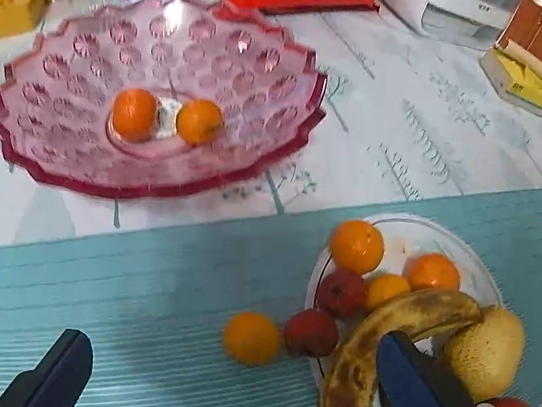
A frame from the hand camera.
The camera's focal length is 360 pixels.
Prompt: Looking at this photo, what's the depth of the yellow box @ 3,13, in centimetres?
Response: That's 36.4 centimetres.

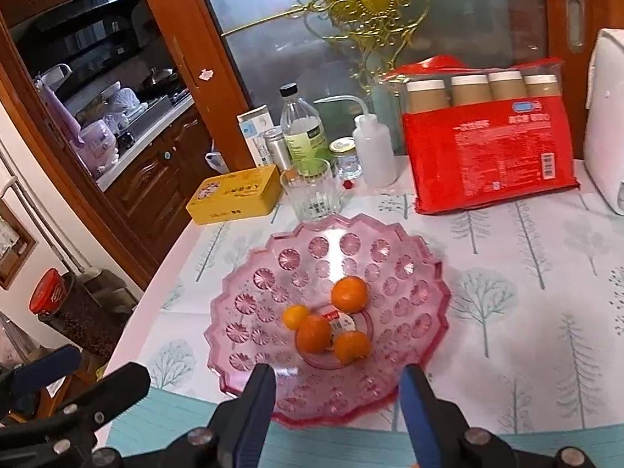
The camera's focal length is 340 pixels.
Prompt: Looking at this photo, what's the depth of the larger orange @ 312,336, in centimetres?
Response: That's 37.3 centimetres.

